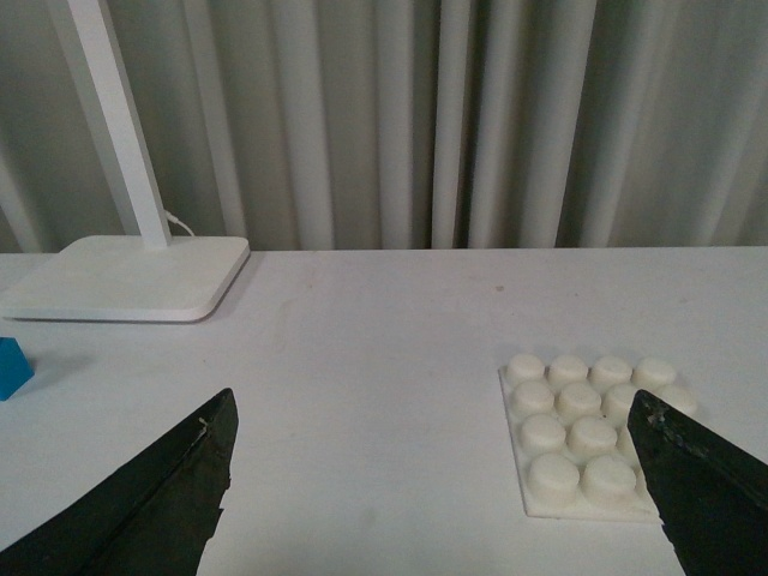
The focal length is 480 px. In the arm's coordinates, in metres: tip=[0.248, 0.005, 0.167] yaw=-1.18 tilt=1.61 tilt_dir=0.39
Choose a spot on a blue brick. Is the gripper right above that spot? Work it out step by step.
Blue brick: pixel (10, 366)
Spot straight below the gripper: below the picture
Offset right in the picture: about -0.295 m
Offset up in the picture: about 0.209 m
Picture right, in the arm's axes = (cos(yaw), sin(yaw)) = (cos(-1.18), sin(-1.18)) = (0.381, -0.925)
Picture up, in the arm's axes = (-sin(yaw), cos(yaw)) = (0.925, 0.381)
Move = offset right * picture right + offset up * picture up = -0.295 * (0.381, -0.925) + 0.209 * (0.925, 0.381) = (0.081, 0.353) m
Goal = tip + move = (0.248, 0.005) + (0.081, 0.353) = (0.329, 0.358) m
Length of the move = sqrt(0.081^2 + 0.353^2) = 0.362 m
Lined up (within 0.02 m)? 0.362 >= 0.02, so no
